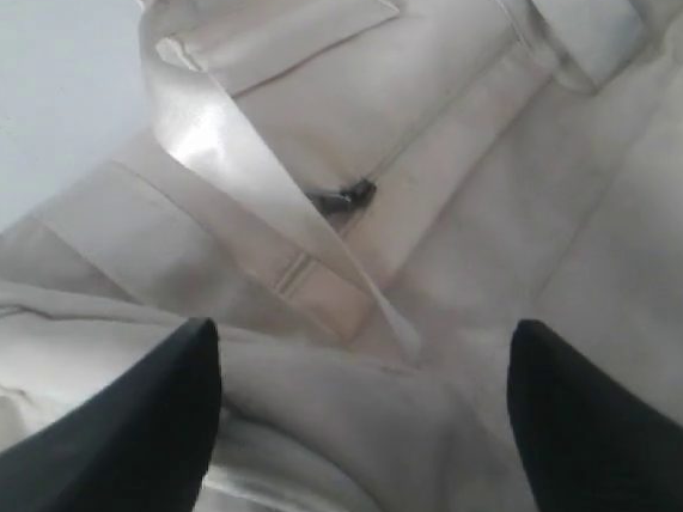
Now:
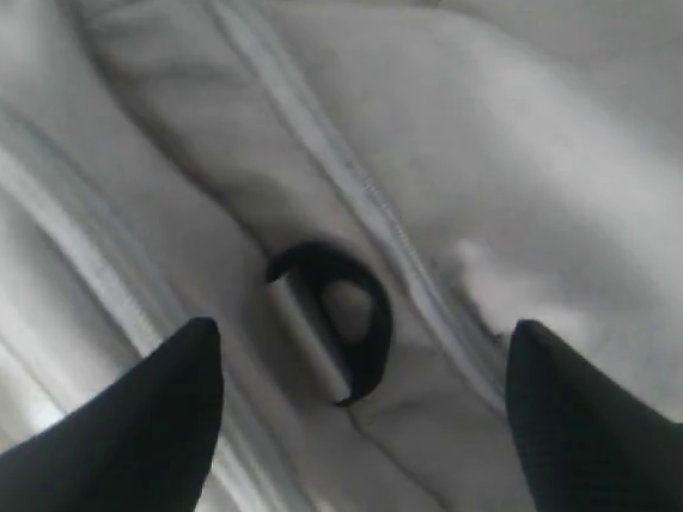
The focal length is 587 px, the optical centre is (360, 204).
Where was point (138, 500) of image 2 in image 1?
on the gripper
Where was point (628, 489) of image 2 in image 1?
on the gripper
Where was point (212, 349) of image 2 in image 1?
on the gripper
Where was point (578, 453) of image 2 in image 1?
on the gripper
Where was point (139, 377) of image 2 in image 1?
on the gripper
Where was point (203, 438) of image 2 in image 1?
on the gripper
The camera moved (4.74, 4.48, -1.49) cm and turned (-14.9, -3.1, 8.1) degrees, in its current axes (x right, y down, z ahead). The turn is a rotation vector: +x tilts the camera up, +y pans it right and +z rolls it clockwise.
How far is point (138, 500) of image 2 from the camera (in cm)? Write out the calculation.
Same point in image 1: it moves with the camera, so can't triangulate
Depth by eye ≈ 7.8 cm
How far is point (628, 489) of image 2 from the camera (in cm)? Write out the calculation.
Same point in image 1: it moves with the camera, so can't triangulate
Depth by eye ≈ 7.0 cm
